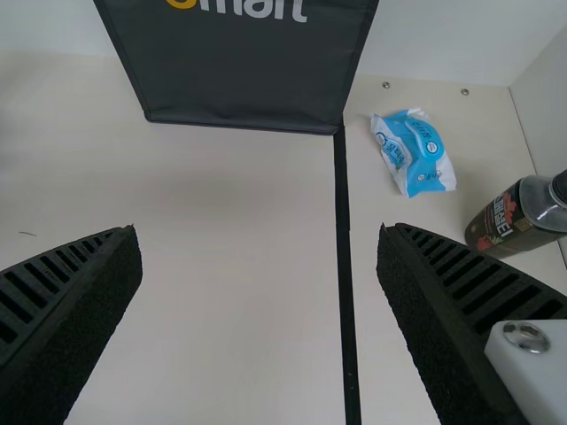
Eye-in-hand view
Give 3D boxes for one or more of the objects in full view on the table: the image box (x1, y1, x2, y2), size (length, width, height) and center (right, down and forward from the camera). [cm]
- blue and white packet: [371, 108, 456, 198]; [13.0, 8.6, 6.7]; [18.5, -8.8, 49.5] cm

